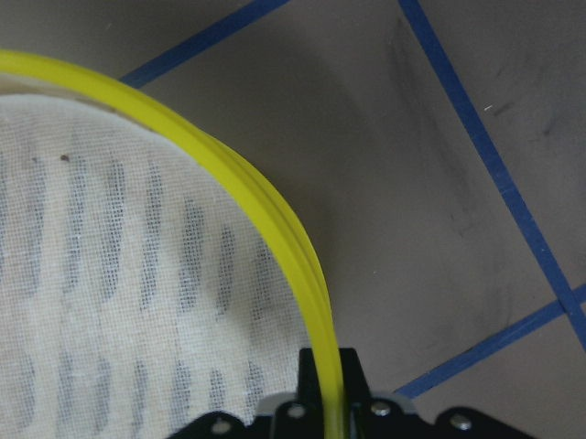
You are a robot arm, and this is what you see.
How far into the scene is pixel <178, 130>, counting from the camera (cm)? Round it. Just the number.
11

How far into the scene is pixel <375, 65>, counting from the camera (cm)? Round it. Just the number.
24

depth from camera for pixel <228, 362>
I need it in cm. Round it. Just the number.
16

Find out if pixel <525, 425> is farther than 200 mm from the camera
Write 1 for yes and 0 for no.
1

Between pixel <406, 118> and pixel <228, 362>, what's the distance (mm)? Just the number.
165

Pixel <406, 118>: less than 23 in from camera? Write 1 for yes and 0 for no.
1

